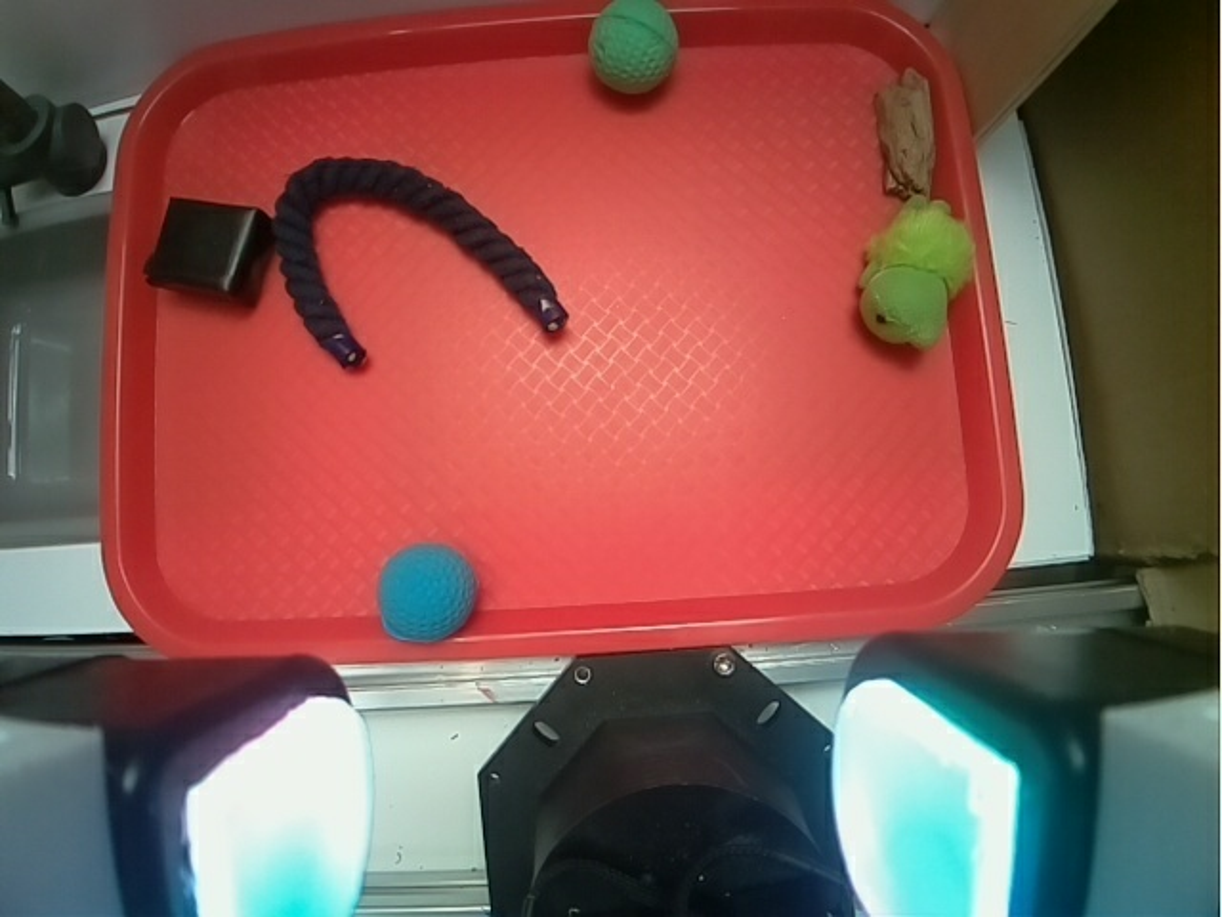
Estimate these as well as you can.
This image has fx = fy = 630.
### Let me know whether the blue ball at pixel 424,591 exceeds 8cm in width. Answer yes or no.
No.

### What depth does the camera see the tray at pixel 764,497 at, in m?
Roughly 0.280m.

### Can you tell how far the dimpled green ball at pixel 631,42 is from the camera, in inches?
Its depth is about 10.7in.

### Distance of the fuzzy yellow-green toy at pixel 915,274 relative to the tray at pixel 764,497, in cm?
Just about 11.6cm.

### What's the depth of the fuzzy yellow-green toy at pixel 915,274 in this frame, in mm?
The camera is 264mm from the fuzzy yellow-green toy at pixel 915,274.

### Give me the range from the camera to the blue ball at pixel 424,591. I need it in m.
Approximately 0.253m.

